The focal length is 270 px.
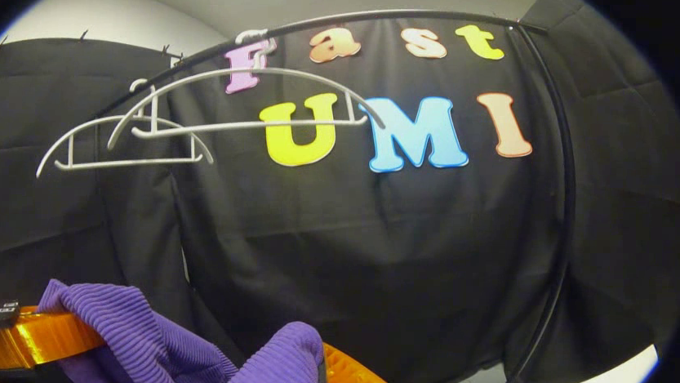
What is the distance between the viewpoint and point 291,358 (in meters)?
0.094

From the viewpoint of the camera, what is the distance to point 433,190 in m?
0.802

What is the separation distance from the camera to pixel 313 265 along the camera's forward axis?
32.73 inches

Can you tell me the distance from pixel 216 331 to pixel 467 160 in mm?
1242

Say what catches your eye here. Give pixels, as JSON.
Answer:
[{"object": "rail", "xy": [407, 13]}, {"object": "garment", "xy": [138, 334]}]

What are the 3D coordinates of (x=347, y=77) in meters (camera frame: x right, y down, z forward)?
(0.040, -0.508, 0.933)

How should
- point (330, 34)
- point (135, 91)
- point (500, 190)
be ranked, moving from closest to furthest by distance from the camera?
point (135, 91)
point (500, 190)
point (330, 34)

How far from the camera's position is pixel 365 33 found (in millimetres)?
961

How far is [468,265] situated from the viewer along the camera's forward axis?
0.768 meters

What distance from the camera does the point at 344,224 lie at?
83.2 cm

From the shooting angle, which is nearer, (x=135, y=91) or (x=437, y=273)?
(x=135, y=91)

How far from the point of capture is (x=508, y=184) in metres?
0.760

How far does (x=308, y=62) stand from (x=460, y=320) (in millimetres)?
1297

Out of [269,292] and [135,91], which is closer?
[135,91]

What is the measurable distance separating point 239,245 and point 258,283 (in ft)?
0.579

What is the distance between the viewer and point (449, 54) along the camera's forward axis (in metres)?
0.867

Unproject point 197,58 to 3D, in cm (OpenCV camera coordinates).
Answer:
(-21.9, -25.9, 32.8)

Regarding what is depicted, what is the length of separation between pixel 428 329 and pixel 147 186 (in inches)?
50.47
